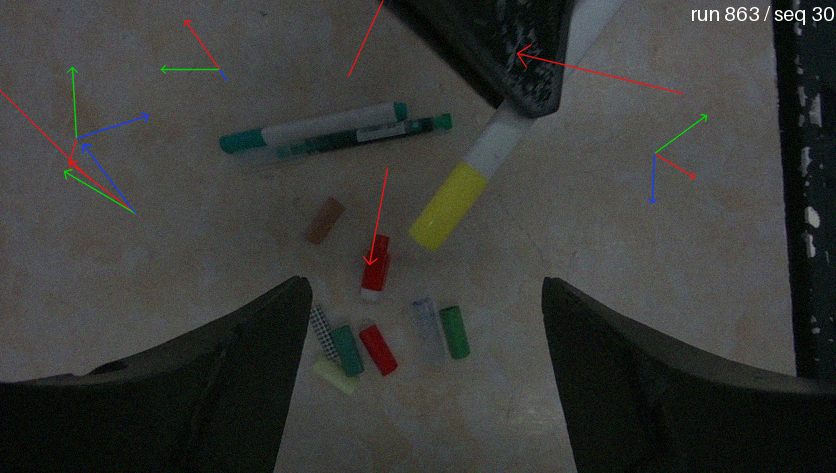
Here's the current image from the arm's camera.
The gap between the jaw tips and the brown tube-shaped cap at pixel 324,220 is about 13.4 cm.
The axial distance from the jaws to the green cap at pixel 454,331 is 3.9 cm.
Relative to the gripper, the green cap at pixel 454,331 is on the right.
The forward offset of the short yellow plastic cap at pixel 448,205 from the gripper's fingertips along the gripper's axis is 1.6 cm.
